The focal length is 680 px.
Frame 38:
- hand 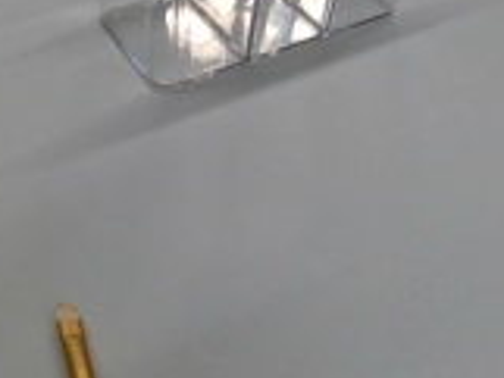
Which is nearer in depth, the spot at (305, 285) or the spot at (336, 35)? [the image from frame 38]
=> The spot at (305, 285)
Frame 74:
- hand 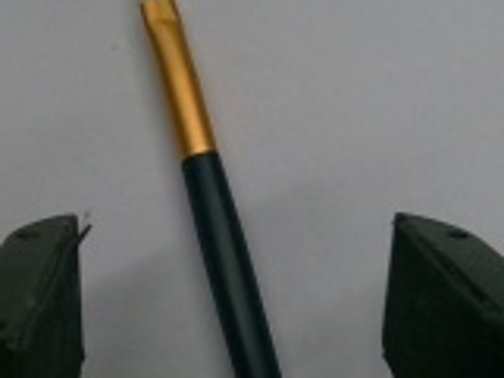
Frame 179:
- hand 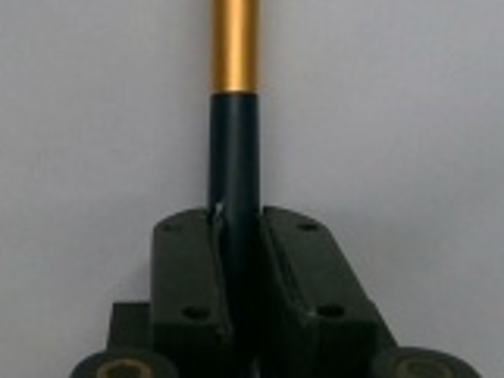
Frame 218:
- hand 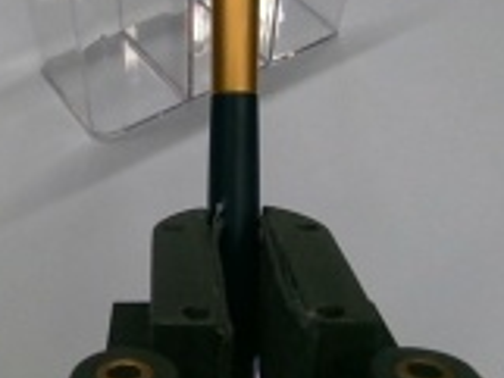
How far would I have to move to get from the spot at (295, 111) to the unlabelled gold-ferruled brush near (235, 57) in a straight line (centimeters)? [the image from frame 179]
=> About 2.1cm
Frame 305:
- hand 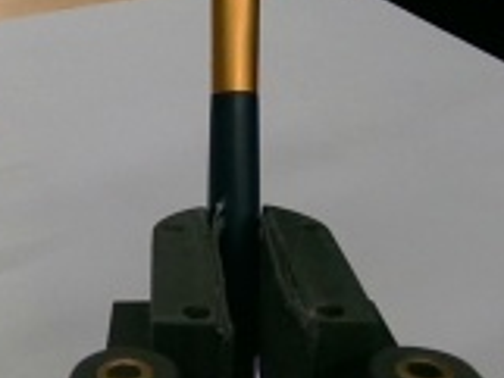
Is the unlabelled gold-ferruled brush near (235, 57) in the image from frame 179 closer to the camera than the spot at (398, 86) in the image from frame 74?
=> Yes
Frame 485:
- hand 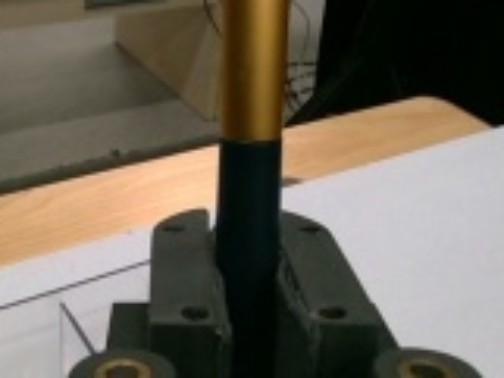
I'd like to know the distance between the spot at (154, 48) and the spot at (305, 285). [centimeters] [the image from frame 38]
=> About 10.7cm
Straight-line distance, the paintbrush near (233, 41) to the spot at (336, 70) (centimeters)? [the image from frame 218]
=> About 21.8cm
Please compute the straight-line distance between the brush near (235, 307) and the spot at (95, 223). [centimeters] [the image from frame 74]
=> About 3.0cm
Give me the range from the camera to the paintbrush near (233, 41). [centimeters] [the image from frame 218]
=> About 9.2cm
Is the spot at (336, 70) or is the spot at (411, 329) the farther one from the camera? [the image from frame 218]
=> The spot at (336, 70)
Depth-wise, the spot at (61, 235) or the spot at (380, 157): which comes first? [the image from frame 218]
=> The spot at (61, 235)
